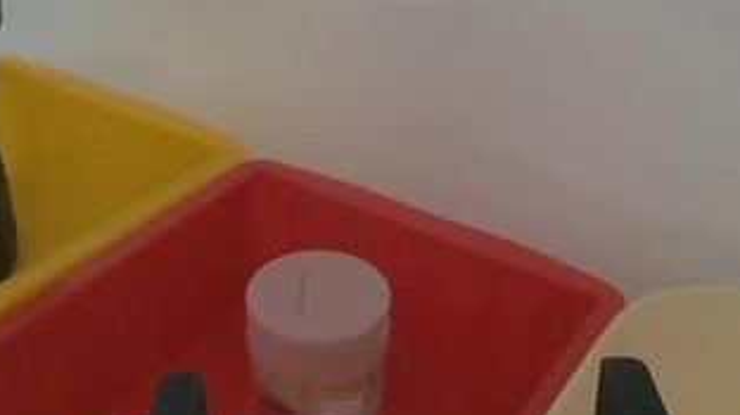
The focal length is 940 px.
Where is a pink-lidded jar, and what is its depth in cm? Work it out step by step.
Position in the image: (319, 302)
Endpoints: (254, 373), (383, 373)
Size in the image = 383 − 254 = 129 px
True size ≈ 4.5 cm
Distance from the camera = focal length × true size ÷ size in the image = 940 × 4.5 ÷ 129 = 32.8 cm
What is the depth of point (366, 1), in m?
0.46
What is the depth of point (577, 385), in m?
0.30
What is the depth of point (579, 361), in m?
0.32
